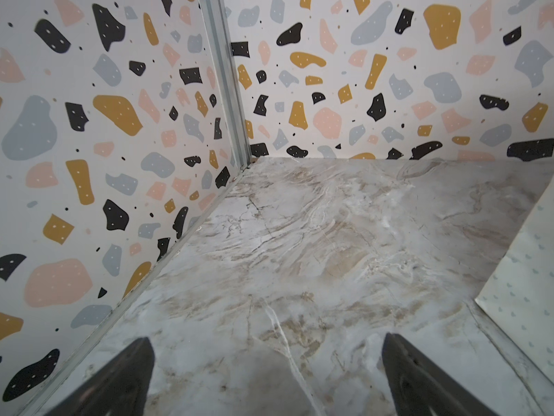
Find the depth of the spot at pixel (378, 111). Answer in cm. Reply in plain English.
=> Estimated at 45.0 cm.
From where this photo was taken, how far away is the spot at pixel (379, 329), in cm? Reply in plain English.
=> Looks like 19.9 cm.
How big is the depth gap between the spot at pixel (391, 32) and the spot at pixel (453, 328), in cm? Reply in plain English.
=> The spot at pixel (391, 32) is farther by 19.4 cm.
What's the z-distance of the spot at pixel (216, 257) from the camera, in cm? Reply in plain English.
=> It's roughly 29.5 cm from the lens.
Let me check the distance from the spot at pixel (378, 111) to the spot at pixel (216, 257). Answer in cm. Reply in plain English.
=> 38.4 cm or so.
